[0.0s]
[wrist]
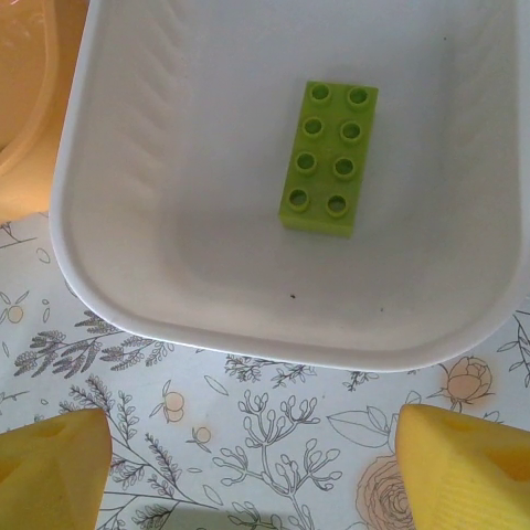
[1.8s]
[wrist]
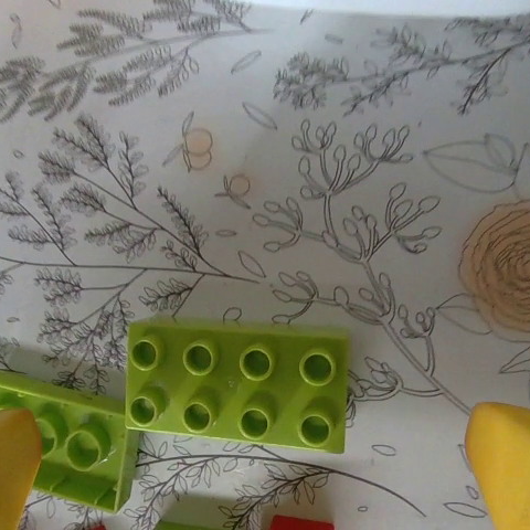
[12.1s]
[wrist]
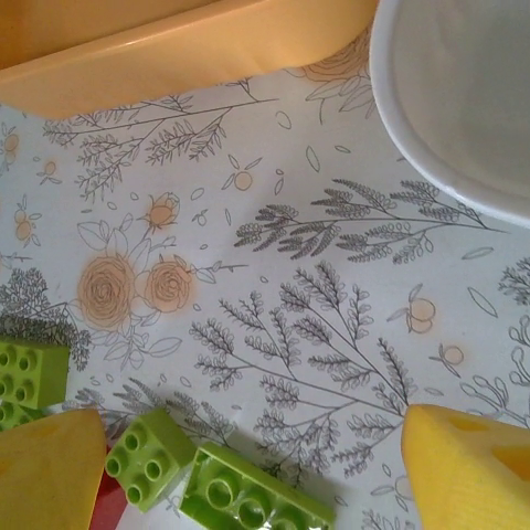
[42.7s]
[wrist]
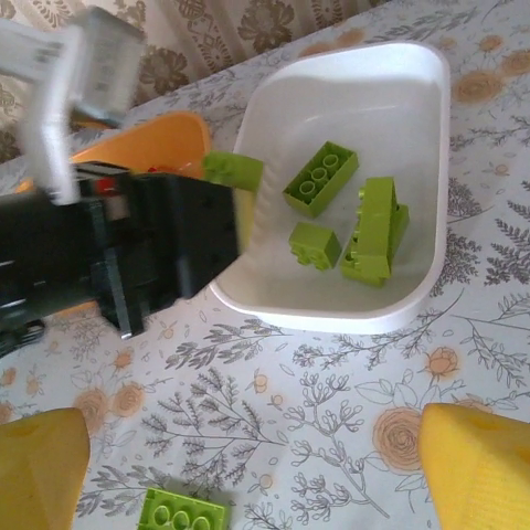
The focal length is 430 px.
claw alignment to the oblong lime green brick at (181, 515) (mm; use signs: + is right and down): [-46, +209]
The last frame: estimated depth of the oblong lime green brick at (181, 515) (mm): 294
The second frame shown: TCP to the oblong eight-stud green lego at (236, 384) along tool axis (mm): 24
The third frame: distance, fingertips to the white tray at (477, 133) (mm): 143
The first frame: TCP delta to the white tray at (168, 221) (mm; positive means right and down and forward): [-40, -1, +133]
